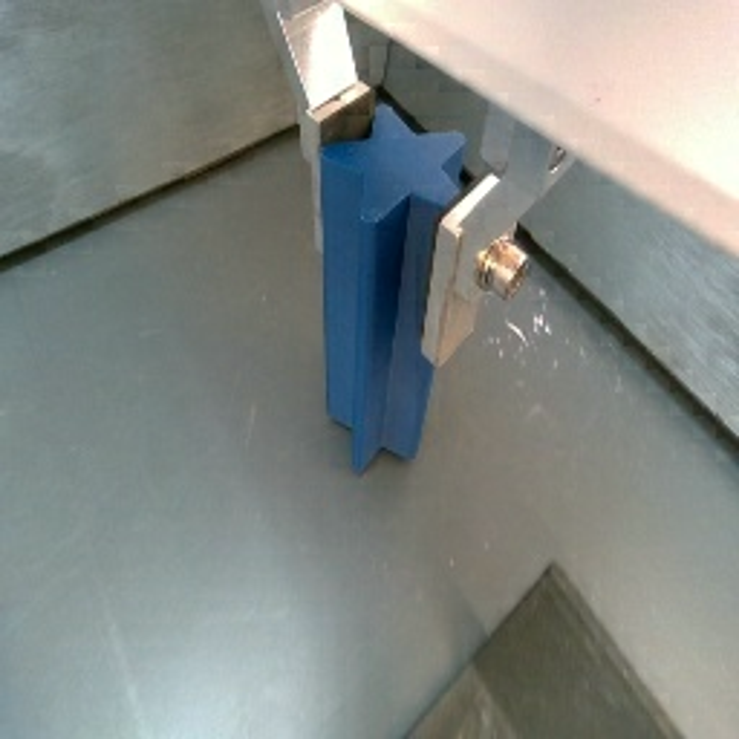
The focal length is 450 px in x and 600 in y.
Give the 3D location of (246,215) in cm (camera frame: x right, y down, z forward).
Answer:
(-6.8, -7.1, 27.0)

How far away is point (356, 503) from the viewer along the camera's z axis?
191mm

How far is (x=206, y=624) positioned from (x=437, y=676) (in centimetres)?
8.6

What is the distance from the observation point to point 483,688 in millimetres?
156

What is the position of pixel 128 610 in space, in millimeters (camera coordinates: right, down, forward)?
(-87, 67, 167)

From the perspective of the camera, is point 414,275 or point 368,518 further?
point 368,518

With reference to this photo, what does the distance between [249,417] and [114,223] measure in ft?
0.436

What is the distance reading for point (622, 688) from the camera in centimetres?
13.2

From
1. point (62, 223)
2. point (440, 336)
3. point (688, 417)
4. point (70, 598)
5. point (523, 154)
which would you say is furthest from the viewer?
point (62, 223)

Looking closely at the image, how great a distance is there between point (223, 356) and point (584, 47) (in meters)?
0.189

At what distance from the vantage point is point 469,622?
17.2 cm

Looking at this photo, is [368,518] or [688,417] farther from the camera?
[688,417]

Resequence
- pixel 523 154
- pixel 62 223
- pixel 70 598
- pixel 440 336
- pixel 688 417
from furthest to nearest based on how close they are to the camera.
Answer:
pixel 62 223 > pixel 688 417 > pixel 70 598 > pixel 440 336 > pixel 523 154

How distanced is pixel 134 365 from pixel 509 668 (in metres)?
0.189

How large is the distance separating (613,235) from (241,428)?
0.663 feet

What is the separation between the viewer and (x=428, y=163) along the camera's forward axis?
0.128 meters

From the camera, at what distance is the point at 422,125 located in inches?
12.16

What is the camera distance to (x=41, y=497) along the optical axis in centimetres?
18.5

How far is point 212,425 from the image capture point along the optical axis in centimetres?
20.4

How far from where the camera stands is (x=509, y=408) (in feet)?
0.712

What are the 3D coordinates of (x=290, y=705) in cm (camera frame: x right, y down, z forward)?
(-2.5, 8.7, 15.6)

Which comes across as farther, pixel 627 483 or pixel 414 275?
pixel 627 483
